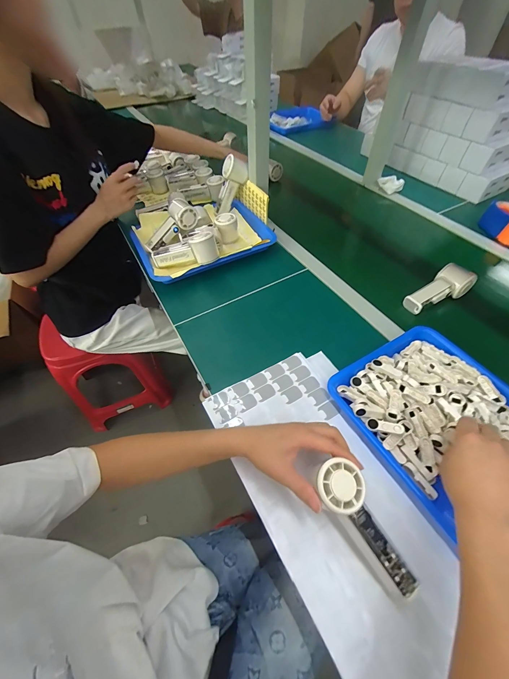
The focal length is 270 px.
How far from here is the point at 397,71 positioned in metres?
0.73

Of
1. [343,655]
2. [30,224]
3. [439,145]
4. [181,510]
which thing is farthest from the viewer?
[181,510]

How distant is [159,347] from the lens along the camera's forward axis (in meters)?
0.93

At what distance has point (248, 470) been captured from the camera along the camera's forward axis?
0.39m

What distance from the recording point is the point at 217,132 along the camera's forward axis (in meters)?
1.65

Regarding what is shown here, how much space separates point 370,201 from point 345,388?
0.87 m

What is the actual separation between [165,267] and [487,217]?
0.88 meters

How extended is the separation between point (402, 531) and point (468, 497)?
0.360 ft

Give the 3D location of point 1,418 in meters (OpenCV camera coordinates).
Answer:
(-1.148, 0.360, 1.246)

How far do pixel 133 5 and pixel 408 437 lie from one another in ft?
7.97

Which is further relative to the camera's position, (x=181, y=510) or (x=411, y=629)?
(x=181, y=510)

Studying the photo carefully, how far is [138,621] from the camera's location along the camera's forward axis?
1.133ft

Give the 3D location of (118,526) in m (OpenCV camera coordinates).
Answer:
(-0.490, 0.674, 0.992)

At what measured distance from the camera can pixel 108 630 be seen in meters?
0.33

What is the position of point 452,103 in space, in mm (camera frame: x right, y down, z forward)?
(575, -685, 796)

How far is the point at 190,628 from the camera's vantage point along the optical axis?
374 millimetres

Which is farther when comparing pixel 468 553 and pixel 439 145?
pixel 439 145

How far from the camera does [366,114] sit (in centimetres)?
139.7

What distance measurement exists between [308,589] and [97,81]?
261.8 cm

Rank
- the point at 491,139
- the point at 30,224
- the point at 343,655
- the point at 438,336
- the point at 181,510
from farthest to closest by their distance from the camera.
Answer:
the point at 181,510 > the point at 491,139 > the point at 30,224 > the point at 438,336 > the point at 343,655

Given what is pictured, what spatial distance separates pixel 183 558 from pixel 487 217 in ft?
3.49

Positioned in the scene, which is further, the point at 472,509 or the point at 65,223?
the point at 65,223

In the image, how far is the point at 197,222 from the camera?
2.343 ft
